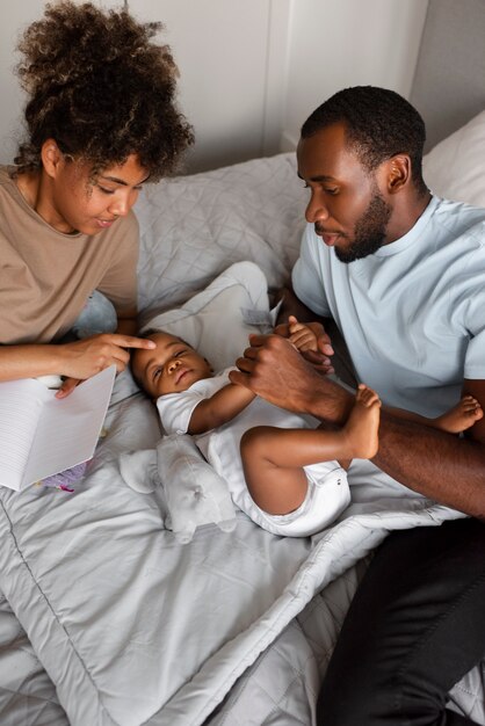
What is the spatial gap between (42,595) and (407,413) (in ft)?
2.47

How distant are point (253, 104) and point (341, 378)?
5.12 ft

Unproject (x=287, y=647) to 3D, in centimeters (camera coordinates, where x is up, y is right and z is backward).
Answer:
(-47, 7, -116)

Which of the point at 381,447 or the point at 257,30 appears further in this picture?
the point at 257,30

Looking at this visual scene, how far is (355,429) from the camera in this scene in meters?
1.14

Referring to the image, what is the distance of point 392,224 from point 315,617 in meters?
0.74

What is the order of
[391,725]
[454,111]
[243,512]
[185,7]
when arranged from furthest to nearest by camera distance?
[185,7] → [454,111] → [243,512] → [391,725]

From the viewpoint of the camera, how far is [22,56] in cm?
222

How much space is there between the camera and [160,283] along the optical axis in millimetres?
1867

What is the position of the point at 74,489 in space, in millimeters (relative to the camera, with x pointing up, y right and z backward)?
(-253, -334, -1382)

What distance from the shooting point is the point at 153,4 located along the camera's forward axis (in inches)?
92.8

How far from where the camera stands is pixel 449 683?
1092 millimetres

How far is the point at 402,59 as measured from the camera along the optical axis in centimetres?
221

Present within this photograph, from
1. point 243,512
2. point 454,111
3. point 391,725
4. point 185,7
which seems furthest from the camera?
point 185,7

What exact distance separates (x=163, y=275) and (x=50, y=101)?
27.5 inches

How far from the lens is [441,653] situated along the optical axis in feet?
3.59

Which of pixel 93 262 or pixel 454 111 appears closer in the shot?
pixel 93 262

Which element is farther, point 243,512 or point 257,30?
point 257,30

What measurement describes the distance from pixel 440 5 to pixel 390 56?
0.33 meters

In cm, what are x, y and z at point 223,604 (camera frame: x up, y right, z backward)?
(-42, -3, -119)

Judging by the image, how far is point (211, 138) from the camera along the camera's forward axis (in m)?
2.77

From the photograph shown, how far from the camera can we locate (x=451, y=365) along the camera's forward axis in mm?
1352

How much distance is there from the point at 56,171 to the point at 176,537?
71 centimetres
